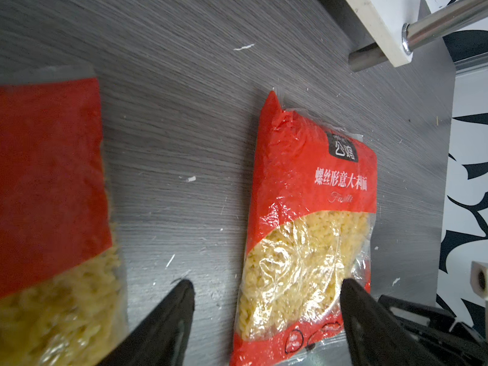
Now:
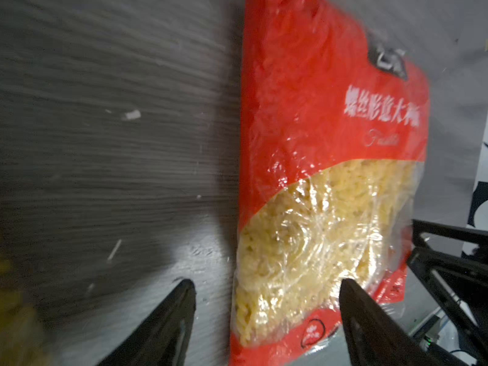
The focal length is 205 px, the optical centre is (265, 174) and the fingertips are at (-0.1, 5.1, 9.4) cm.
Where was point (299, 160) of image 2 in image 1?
[287, 210]
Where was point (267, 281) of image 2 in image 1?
[263, 291]
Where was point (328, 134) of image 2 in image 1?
[305, 195]
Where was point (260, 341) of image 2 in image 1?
[256, 337]
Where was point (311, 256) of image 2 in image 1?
[293, 275]
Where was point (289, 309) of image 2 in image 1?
[277, 316]
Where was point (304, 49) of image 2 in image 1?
[291, 149]
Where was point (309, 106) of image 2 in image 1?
[293, 178]
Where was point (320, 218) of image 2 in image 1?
[299, 248]
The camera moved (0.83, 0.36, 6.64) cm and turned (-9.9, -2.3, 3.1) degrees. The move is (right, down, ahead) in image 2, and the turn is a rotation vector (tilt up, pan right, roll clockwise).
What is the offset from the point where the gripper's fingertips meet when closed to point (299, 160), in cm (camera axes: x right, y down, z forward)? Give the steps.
Match in image 1: (287, 210)
Lens distortion: small, but non-square pixels can throw off triangulation
Estimated depth ~ 10.0 cm
Right of the camera = (x - centre x) * depth / focal length = (299 - 265) * 10.0 / 205 = 1.7 cm
Down from the camera = (y - centre y) * depth / focal length = (160 - 174) * 10.0 / 205 = -0.7 cm
Offset = (right, down, depth) - fingertips = (1.7, -0.7, 10.0) - (-0.1, 5.1, 9.4) = (1.8, -5.8, 0.6) cm
Would closing now pinch that exact spot? no
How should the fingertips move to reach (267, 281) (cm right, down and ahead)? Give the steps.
Match in image 1: (263, 291)
Lens distortion: small, but non-square pixels can throw off triangulation
Estimated depth ~ 11.1 cm
Right of the camera ~ 0.1 cm
Down from the camera ~ 5.4 cm
Offset = (right, down, depth) - fingertips = (0.1, 5.4, 11.1) - (-0.1, 5.1, 9.4) = (0.2, 0.3, 1.7) cm
Would closing now pinch that exact spot? maybe
